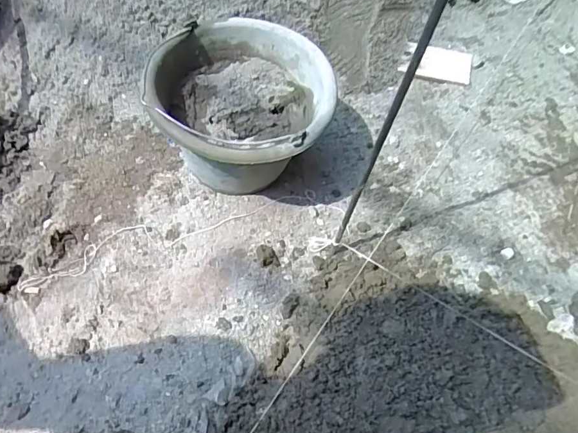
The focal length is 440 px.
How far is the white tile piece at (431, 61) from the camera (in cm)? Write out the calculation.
Opposite edges: (402, 57), (471, 70)
Actual size ~ 13.9 cm
Size in the image = sqrt((471 - 402)**2 + (70 - 57)**2) = 70 px
Distance = focal length * actual size / size in the image = 440 * 13.9 / 70 = 87.4 cm
